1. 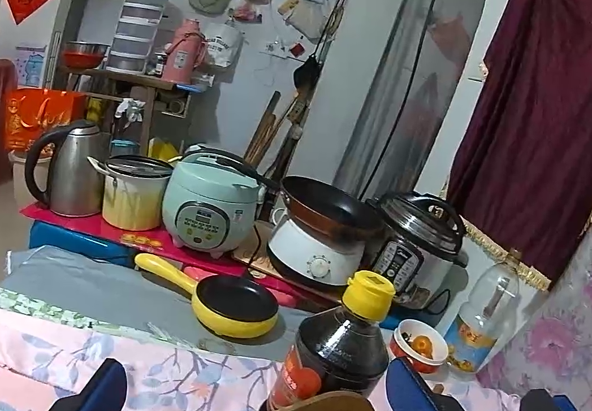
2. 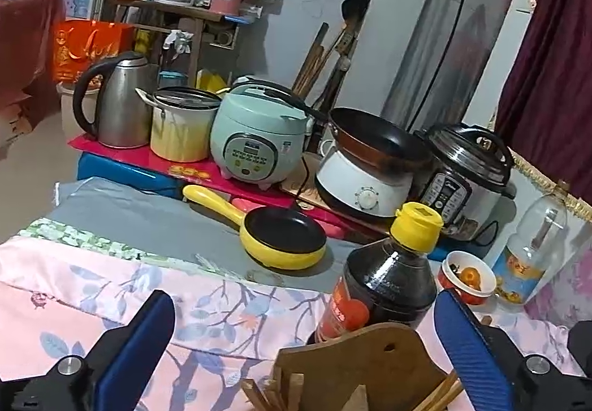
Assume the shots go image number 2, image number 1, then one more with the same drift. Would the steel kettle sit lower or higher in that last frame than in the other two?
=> lower
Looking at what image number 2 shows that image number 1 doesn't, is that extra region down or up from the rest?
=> down
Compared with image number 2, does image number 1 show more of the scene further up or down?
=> up
